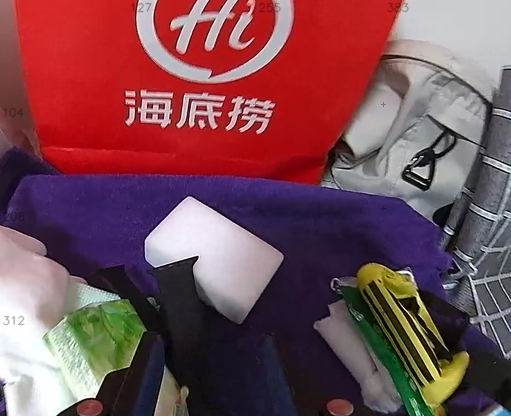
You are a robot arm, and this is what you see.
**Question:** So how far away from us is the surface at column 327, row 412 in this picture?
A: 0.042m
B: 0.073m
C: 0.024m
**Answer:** B

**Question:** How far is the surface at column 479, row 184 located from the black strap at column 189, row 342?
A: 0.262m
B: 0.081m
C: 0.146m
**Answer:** A

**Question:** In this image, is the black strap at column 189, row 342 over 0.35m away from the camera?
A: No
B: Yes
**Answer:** A

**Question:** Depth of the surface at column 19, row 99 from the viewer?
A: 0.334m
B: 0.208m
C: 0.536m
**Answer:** B

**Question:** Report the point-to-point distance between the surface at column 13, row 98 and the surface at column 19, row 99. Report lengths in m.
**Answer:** 0.005m

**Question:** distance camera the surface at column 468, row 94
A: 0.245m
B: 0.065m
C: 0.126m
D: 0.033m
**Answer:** A

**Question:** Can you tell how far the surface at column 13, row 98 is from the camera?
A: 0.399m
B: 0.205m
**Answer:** B

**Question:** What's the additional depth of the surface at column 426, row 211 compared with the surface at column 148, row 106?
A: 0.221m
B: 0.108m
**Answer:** B

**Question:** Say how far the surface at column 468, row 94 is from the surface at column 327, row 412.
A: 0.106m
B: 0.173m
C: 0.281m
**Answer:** C

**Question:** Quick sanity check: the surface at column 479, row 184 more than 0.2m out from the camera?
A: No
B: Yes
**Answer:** B

